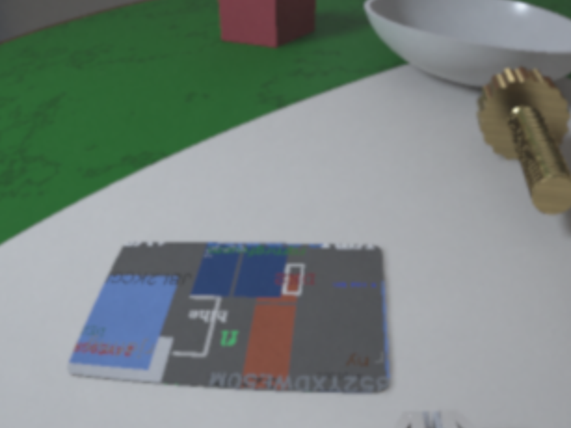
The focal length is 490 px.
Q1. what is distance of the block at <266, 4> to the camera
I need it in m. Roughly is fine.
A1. 0.31 metres

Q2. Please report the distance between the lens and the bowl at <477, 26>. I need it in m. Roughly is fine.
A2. 0.31 metres

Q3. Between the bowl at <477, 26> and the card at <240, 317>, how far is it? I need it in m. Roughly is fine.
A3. 0.28 metres

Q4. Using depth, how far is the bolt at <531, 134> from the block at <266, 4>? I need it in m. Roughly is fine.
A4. 0.21 metres

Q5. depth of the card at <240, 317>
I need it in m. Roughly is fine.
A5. 0.13 metres

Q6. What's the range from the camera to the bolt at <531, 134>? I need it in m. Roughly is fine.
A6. 0.16 metres

